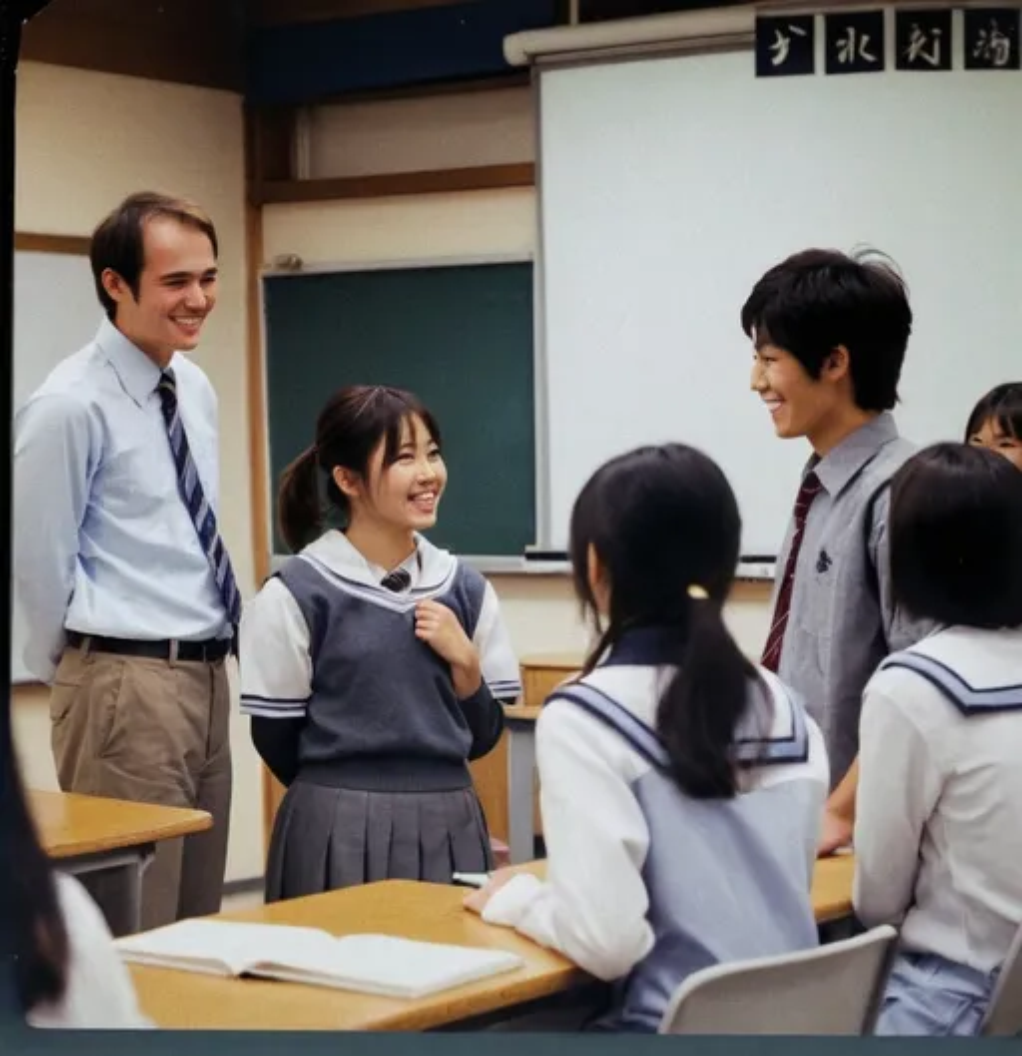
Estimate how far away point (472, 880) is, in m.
2.74
